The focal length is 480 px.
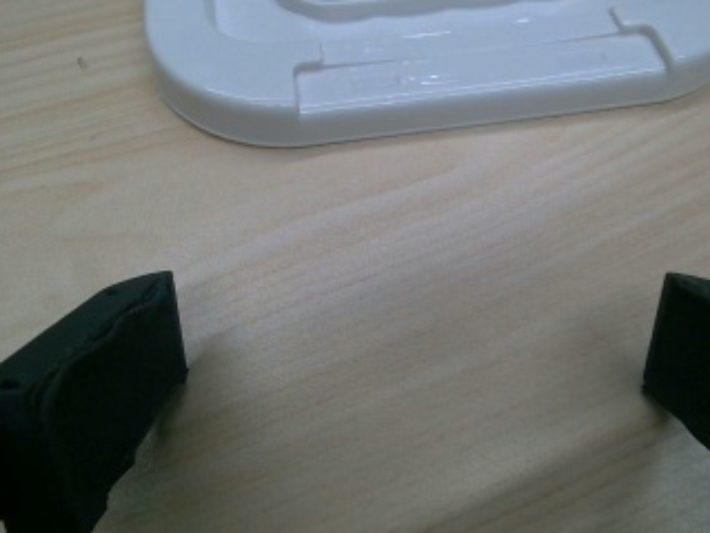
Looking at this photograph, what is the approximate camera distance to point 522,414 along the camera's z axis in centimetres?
9.2

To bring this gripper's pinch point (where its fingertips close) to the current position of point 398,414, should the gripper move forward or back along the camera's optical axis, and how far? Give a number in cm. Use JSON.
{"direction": "back", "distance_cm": 1.9}

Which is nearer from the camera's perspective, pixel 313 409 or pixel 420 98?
pixel 313 409

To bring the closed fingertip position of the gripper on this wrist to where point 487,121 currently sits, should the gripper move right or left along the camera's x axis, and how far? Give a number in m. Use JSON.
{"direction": "right", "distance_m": 0.020}

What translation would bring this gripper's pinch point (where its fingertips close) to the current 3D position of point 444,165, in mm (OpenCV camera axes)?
(9, -31, 7)

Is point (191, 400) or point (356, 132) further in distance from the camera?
point (356, 132)

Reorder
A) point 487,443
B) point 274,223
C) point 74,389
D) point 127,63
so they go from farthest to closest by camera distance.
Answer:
point 127,63 > point 274,223 > point 487,443 > point 74,389

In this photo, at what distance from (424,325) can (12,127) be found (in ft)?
0.394

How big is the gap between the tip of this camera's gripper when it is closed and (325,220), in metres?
0.027

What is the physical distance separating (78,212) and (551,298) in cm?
11.2

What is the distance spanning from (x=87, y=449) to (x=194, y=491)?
0.102 ft

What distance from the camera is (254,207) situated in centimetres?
11.5

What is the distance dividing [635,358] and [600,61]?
2.92 inches

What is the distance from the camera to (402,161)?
12.0cm

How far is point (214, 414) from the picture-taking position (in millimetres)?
95

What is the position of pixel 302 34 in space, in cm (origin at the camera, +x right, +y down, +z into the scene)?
(-1.4, -6.3, 13.0)

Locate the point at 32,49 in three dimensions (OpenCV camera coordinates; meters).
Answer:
(-0.095, -0.064, 0.142)

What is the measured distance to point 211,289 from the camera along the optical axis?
0.349 ft

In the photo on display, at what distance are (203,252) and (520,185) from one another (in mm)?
77

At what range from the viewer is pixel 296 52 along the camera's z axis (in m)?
0.120

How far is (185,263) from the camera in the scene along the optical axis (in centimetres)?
11.0

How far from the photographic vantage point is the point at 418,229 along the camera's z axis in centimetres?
11.1

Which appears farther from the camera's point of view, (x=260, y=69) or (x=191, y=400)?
(x=260, y=69)

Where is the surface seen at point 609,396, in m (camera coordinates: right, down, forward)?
(0.050, 0.026, 0.093)

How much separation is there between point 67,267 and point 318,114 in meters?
0.067

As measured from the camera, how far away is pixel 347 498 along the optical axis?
0.286 feet

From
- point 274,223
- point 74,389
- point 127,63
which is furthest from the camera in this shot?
point 127,63
